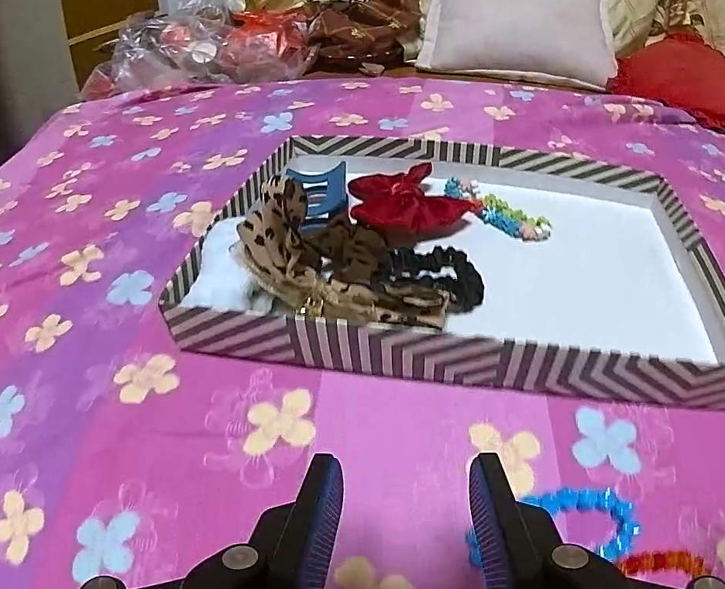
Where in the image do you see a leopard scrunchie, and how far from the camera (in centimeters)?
(299, 255), 25.6 centimeters

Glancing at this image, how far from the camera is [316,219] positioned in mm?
325

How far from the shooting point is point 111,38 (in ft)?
3.494

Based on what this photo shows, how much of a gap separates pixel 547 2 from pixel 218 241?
0.897 m

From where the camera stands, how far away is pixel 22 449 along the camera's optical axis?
0.696ft

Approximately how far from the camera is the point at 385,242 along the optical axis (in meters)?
0.319

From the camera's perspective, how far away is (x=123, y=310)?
29.5 centimetres

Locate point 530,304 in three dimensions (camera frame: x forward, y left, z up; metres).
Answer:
(0.273, -0.100, -0.005)

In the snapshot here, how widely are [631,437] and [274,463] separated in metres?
0.172

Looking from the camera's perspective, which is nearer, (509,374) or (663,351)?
(509,374)

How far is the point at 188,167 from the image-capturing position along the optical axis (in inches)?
18.47

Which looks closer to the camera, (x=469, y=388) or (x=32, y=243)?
(x=469, y=388)

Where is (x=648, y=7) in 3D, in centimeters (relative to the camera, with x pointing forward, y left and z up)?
(77.7, -60.5, 66.5)

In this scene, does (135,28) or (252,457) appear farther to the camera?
(135,28)

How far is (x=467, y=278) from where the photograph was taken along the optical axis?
278 mm

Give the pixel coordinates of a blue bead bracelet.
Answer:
(593,502)

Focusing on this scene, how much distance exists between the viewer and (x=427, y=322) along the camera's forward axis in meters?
0.241

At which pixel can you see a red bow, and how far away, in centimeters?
(408, 204), 32.1 centimeters

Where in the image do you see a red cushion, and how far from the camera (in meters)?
(709, 87), 0.597 meters

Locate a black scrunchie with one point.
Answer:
(445, 273)

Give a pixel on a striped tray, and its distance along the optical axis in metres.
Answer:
(454, 362), 0.218 metres

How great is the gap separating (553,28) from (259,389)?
2.950 ft

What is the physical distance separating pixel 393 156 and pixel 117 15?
1164 mm
